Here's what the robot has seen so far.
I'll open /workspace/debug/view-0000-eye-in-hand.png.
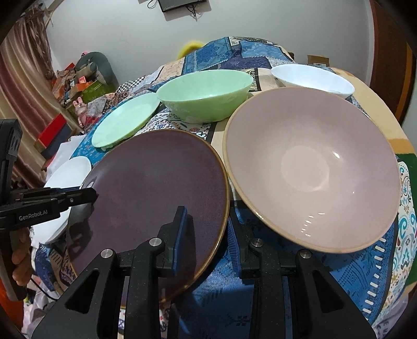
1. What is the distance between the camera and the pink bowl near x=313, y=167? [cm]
12.9 cm.
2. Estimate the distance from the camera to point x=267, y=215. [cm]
Somewhere near 8.3 cm.
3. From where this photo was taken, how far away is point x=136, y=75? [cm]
Roughly 138.1 cm.
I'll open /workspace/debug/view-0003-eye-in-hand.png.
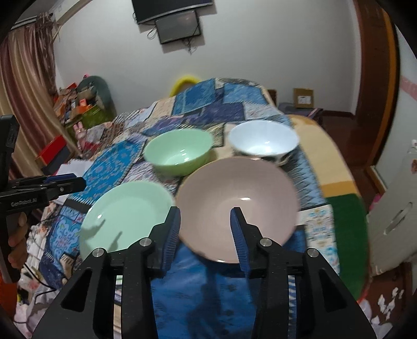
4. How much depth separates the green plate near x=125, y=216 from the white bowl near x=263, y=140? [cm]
Around 9.1 cm deeper.
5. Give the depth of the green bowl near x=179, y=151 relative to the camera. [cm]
Maybe 38.0 cm.
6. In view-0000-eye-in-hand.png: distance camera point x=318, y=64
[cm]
Roughly 86.3 cm.
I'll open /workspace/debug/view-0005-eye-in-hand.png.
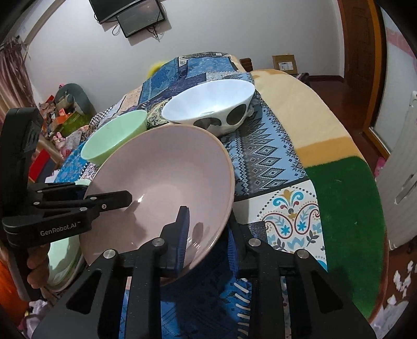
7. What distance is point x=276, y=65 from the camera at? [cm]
The camera is 103.1 cm from point x=276, y=65.
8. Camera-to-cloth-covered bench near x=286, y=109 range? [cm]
Close to 18.3 cm.
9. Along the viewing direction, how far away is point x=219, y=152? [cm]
The depth is 12.7 cm.
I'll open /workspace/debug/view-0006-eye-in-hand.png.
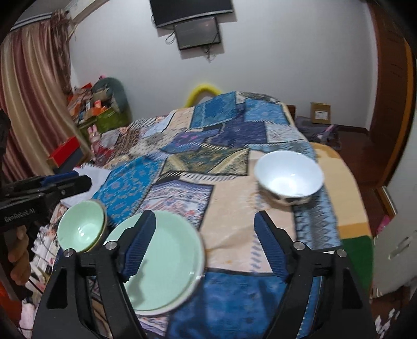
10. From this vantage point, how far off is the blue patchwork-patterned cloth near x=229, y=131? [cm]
58.2 cm from the camera.
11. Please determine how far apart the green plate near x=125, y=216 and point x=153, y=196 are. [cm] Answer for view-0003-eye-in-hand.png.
About 6.7 cm, straight-line.
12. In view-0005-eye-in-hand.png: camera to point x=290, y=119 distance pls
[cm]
It's 17.3 cm away.
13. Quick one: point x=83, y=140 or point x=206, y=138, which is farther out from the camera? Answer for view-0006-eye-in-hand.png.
I think point x=83, y=140.
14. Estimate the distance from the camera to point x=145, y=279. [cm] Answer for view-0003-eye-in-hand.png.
The camera is 5.2 cm from point x=145, y=279.
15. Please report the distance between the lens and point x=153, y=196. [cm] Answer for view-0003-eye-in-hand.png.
Roughly 26.4 cm from the viewpoint.
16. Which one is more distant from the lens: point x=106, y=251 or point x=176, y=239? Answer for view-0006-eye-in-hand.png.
It would be point x=176, y=239.
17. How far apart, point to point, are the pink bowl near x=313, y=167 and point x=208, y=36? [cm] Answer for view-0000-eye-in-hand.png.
Estimated: 154.8 cm.
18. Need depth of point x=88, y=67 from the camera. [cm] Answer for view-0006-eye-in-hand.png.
Depth: 131.1 cm.
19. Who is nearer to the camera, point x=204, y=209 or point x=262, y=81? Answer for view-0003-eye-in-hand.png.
It looks like point x=204, y=209 is nearer.
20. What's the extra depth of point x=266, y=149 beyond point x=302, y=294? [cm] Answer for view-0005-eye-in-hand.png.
It's 12.1 cm farther away.
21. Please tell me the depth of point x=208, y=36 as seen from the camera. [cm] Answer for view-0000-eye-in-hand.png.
106.9 cm, roughly.
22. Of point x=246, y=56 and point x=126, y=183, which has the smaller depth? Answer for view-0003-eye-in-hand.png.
The nearer one is point x=126, y=183.
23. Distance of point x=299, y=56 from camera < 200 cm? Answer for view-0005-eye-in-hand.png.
yes
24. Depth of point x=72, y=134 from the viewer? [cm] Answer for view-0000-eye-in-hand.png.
Somewhere near 85.2 cm.
